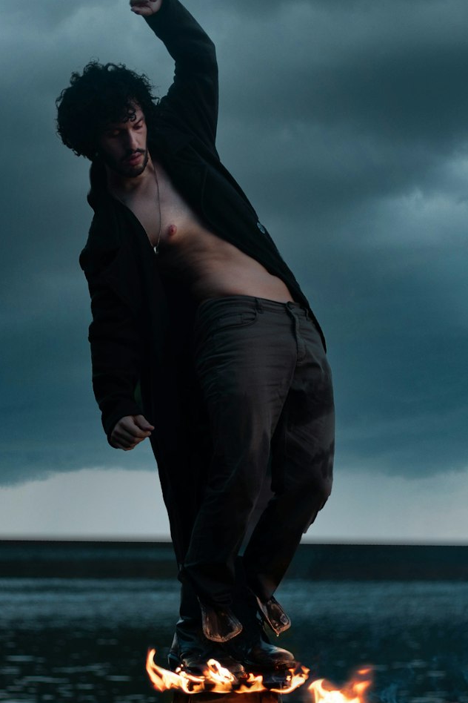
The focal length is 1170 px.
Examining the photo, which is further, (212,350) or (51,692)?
(51,692)

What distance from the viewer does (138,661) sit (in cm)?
2565

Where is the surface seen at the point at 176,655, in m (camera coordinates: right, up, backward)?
(-0.27, -1.41, -5.54)

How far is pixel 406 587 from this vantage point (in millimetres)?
79918

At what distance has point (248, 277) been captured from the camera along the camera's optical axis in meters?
5.67

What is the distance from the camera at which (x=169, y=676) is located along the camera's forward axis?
5.53 meters

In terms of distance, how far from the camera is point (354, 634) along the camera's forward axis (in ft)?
117

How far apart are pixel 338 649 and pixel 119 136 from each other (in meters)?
26.4

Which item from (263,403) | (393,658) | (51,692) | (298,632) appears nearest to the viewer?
(263,403)

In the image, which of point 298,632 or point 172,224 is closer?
point 172,224

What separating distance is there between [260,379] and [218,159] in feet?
4.44

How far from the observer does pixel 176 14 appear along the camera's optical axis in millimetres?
6016

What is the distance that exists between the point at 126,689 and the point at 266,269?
1628 cm

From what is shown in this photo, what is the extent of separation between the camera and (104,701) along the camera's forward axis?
18906 millimetres

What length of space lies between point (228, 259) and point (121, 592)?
2571 inches

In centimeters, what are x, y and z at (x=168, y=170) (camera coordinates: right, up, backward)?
(-33, 91, -585)

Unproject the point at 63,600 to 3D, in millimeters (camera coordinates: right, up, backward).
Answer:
(-8942, -12981, -61641)

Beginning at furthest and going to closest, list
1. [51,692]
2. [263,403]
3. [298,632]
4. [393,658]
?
[298,632], [393,658], [51,692], [263,403]

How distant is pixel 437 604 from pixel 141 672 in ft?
113

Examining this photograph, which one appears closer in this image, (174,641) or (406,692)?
(174,641)

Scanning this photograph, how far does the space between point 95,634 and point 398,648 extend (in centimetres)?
975

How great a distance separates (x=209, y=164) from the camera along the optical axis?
19.7 ft

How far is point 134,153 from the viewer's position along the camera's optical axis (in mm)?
5643
